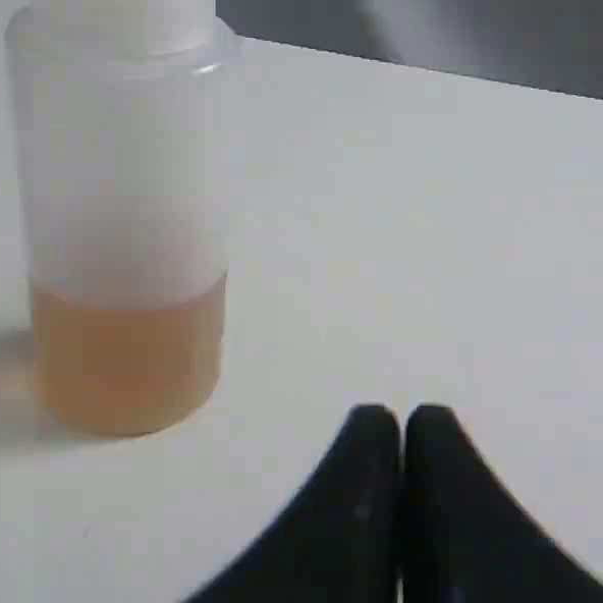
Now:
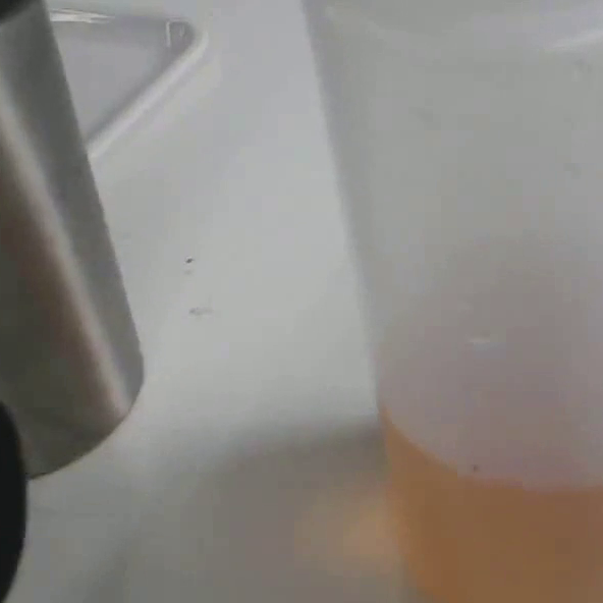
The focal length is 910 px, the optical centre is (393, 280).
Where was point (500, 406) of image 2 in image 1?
[92, 262]
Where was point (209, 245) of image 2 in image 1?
out of view
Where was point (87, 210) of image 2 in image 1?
out of view
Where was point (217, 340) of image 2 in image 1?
out of view
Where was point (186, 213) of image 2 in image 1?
out of view
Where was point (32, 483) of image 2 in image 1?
out of view
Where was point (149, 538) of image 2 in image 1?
out of view
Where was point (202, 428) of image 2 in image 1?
out of view
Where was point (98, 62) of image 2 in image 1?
out of view
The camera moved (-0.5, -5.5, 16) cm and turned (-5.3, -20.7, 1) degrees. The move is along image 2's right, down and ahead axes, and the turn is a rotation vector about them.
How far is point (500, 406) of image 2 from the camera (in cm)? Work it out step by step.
In image 1: (92, 262)
Lens distortion: small
Without the rotation = (92, 262) rotated by (5.3, 20.7, -1) degrees = (430, 182)
Disparity in y = 182 - 406 = -224 px
Pixels from centre = 182 - 280 = -98 px
Depth = (focal length × move down - pixels from centre × move ahead) / disparity = (910 × (-5.5) - (-98) × 16) / (-224) = (-5005 - (-1568)) / (-224) = -3437 / (-224) = 15.3 cm
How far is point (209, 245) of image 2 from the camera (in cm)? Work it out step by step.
In image 1: out of view, so can't triangulate
Depth ≈ 31.5 cm
